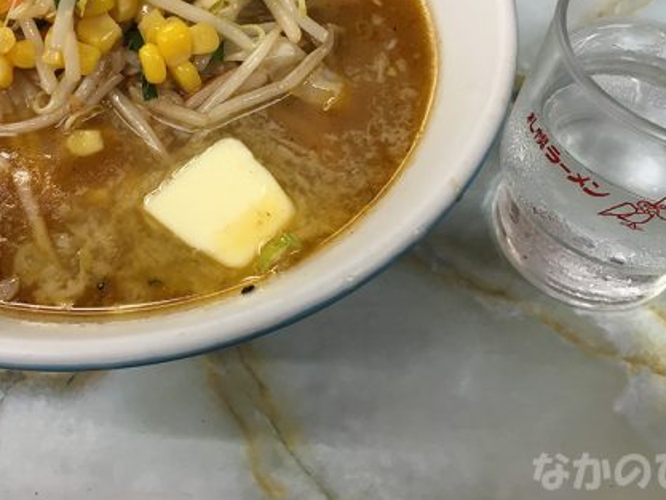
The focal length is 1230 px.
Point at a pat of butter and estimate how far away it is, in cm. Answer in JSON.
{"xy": [222, 203], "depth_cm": 34.6}
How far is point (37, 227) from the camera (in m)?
0.345
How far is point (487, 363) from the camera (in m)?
0.341
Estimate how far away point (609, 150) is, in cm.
35.4
